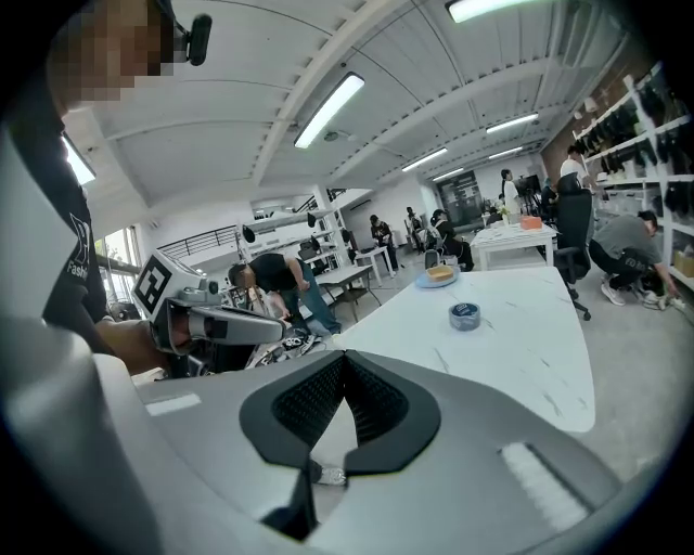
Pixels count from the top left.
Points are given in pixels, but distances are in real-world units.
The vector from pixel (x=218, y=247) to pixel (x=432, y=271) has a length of 918.5 centimeters.
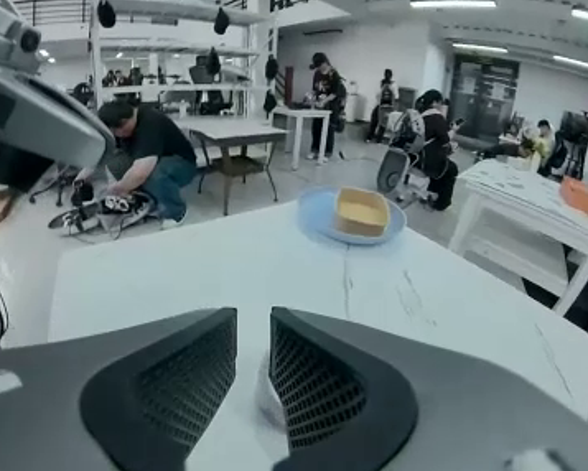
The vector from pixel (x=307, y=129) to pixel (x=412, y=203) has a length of 226.6 centimeters.
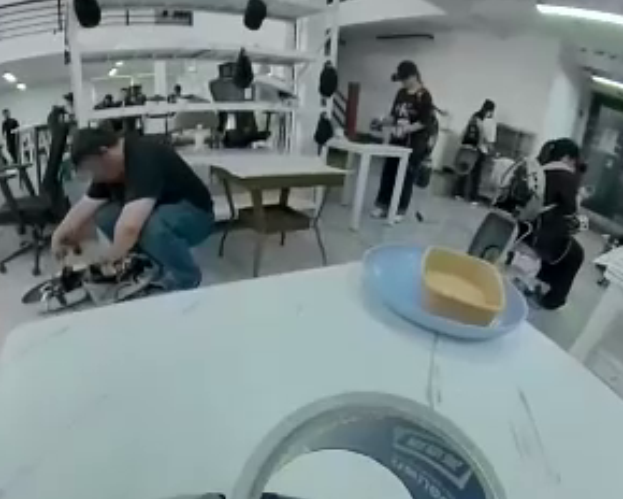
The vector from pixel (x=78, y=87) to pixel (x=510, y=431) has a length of 251.6 centimeters.
